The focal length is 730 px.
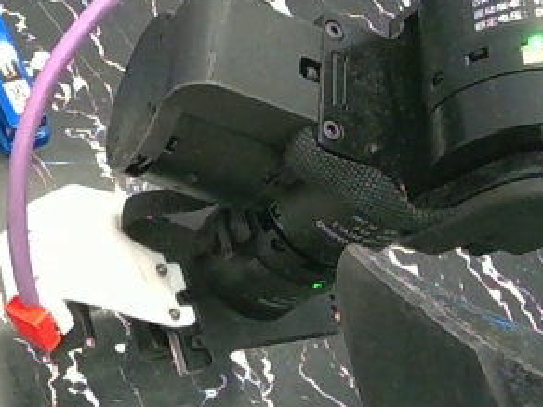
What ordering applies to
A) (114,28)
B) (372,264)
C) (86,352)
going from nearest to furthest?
(372,264) → (86,352) → (114,28)

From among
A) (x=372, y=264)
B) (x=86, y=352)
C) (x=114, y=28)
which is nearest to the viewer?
(x=372, y=264)

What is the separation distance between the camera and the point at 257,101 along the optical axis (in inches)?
8.42

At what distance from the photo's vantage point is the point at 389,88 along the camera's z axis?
24.4 cm

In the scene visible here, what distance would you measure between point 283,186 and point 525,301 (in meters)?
0.332

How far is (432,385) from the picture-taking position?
11.2 cm

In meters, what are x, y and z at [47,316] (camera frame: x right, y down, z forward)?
(-0.083, 0.042, 0.263)

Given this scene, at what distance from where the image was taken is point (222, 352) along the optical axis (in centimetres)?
31.2

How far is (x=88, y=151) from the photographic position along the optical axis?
45.3 cm

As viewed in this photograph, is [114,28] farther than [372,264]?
Yes

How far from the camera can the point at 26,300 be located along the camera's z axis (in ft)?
0.850

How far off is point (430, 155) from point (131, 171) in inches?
3.63

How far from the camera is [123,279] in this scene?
290mm

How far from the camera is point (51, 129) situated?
1.474ft

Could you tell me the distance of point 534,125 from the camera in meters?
0.195

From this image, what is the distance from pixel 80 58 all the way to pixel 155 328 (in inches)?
9.36

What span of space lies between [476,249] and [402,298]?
0.126m

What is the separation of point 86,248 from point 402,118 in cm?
12.9

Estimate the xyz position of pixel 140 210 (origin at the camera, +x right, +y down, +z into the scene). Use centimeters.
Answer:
(-5.5, 0.3, 30.1)

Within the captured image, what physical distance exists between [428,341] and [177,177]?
14.1 centimetres

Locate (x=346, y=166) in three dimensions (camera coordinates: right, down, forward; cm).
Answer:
(2.2, -1.1, 22.6)

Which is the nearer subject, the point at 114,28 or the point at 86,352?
the point at 86,352
